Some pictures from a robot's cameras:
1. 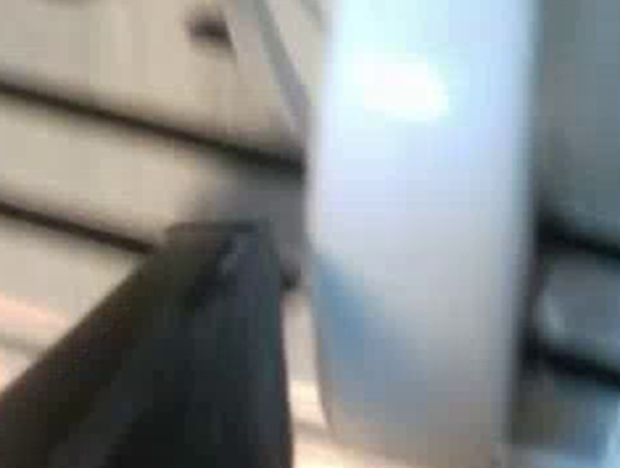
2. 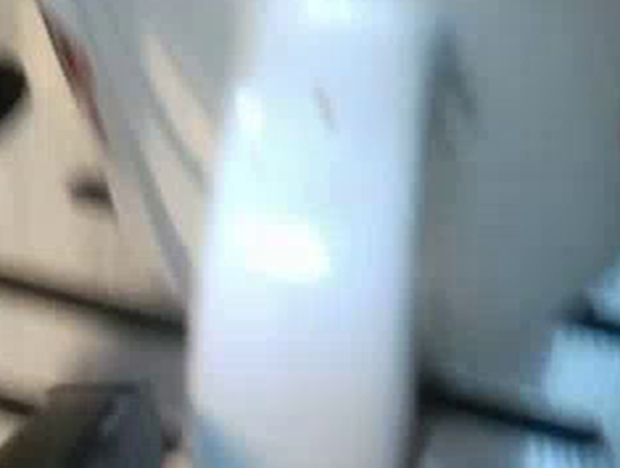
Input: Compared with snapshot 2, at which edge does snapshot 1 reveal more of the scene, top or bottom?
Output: bottom
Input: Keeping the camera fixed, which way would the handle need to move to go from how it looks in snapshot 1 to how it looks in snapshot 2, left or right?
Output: left
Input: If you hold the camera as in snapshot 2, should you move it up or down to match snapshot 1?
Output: down
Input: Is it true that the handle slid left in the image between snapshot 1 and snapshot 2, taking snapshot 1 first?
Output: yes
